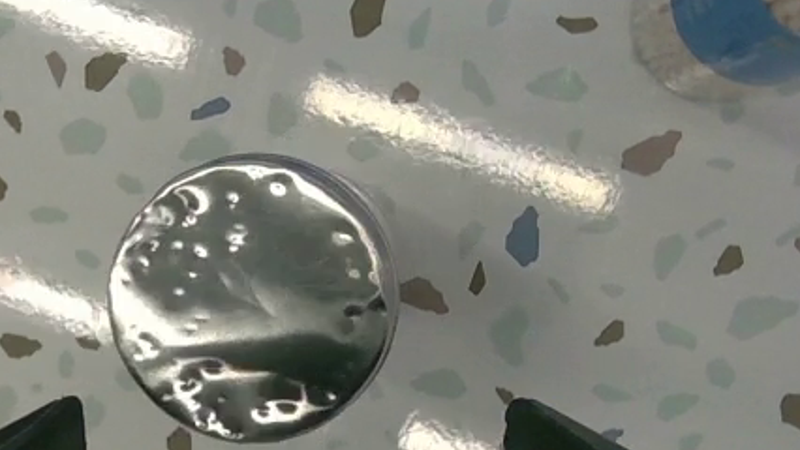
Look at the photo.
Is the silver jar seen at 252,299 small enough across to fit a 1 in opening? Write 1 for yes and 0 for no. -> 0
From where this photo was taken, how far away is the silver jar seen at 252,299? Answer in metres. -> 0.142 m
